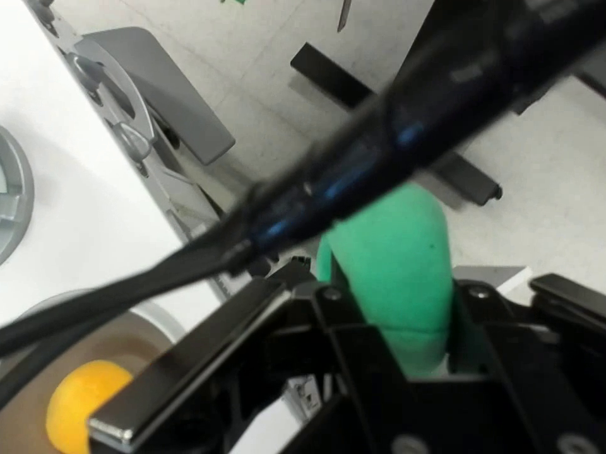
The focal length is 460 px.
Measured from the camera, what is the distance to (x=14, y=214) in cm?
31.1

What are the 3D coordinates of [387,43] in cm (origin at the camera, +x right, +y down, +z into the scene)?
(23.6, -51.4, 129.9)

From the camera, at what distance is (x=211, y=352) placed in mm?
102

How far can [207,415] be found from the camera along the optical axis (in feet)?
0.31

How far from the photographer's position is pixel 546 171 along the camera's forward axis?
1269 millimetres

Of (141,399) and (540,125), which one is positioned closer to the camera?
(141,399)

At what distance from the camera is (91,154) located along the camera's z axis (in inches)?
13.15

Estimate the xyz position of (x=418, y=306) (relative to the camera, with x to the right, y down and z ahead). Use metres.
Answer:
(0.033, 0.023, 0.132)

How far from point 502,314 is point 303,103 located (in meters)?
1.21

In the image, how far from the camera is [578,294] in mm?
125

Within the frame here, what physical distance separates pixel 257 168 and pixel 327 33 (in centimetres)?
43.1

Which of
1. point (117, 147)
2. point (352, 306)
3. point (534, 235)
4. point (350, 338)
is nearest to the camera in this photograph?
point (350, 338)

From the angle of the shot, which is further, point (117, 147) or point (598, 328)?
point (117, 147)

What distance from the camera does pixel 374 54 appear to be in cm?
129.5

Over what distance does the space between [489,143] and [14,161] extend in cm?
120.3

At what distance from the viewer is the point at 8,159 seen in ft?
1.06

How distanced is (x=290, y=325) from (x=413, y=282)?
3.9 cm

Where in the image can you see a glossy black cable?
[339, 173]
